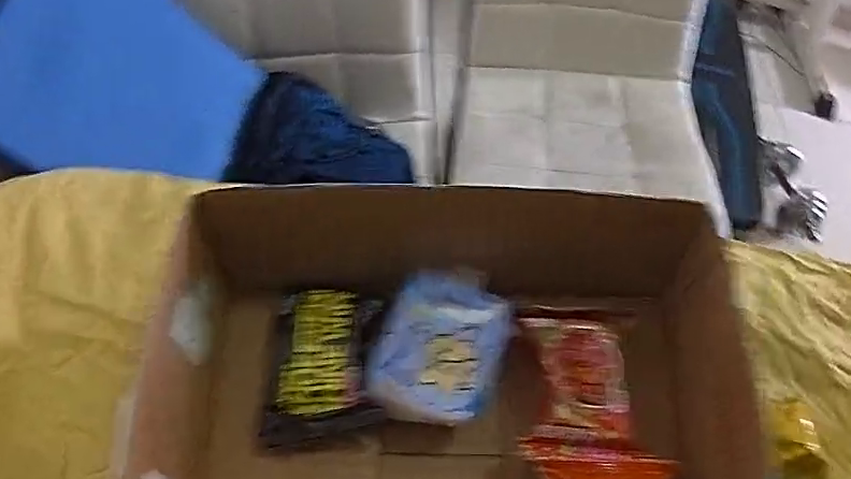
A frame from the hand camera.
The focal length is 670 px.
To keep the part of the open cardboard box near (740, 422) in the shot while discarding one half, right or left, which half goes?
Left
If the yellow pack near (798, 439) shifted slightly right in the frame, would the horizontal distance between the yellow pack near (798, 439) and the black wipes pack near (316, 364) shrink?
No
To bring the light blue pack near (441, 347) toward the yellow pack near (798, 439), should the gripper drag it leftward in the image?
No
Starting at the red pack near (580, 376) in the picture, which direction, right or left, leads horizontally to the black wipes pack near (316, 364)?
Left
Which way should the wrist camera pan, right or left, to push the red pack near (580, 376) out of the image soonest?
Left
